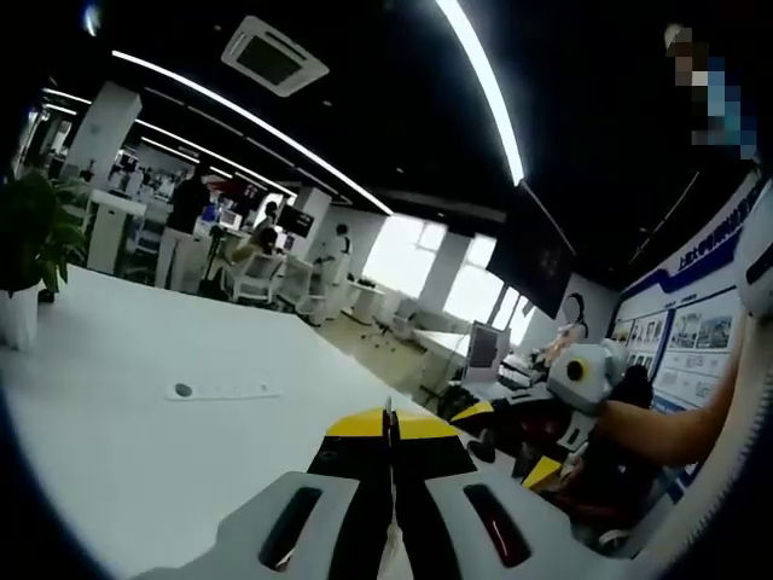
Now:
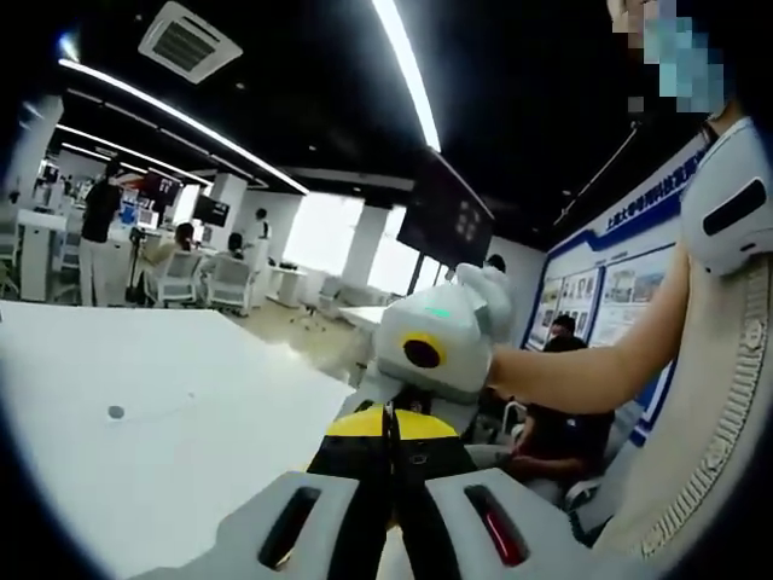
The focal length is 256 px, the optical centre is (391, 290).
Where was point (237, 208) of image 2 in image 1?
[320, 221]
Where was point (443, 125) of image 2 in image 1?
[526, 155]
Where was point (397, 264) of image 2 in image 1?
[476, 292]
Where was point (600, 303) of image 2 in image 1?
[666, 348]
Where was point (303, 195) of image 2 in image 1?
[387, 215]
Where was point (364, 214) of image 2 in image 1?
[446, 240]
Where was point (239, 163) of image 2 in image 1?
[325, 178]
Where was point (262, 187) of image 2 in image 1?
[346, 204]
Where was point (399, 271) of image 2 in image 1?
[478, 300]
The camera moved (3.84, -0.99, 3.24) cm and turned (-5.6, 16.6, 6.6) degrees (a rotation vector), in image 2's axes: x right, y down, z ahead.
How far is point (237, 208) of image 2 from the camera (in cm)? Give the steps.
In image 1: (320, 221)
Lens distortion: too large to triangulate
Depth by eye ~ 553.0 cm
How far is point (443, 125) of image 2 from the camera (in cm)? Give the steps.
In image 1: (526, 155)
Lens distortion: too large to triangulate
Depth by eye ~ 226.5 cm
